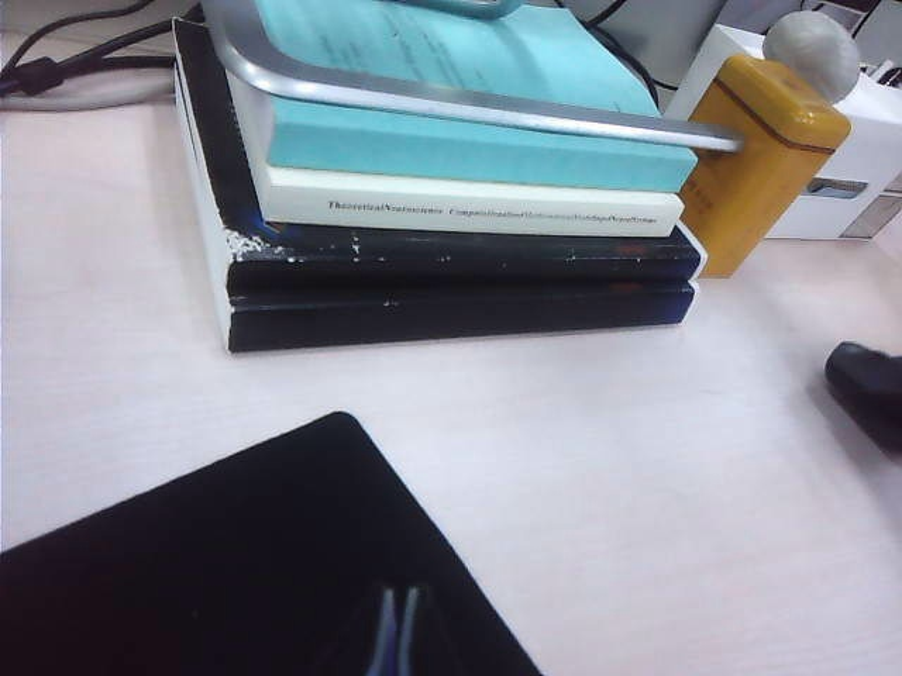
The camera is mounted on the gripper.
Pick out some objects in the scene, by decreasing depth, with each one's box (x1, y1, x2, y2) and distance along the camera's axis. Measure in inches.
- black cable: [588, 27, 660, 107]; 21.9 in
- white box: [665, 25, 902, 239]; 20.8 in
- white ball: [764, 11, 860, 103]; 17.6 in
- yellow wooden box: [681, 55, 851, 276]; 17.2 in
- black cable: [69, 55, 175, 77]; 15.8 in
- teal book: [257, 0, 696, 193]; 15.6 in
- black book: [175, 21, 700, 352]; 11.3 in
- white book: [228, 75, 684, 237]; 11.2 in
- black plastic object: [175, 21, 700, 294]; 11.1 in
- silver metal frame: [203, 0, 743, 152]; 11.0 in
- black mouse pad: [0, 414, 538, 676]; 9.3 in

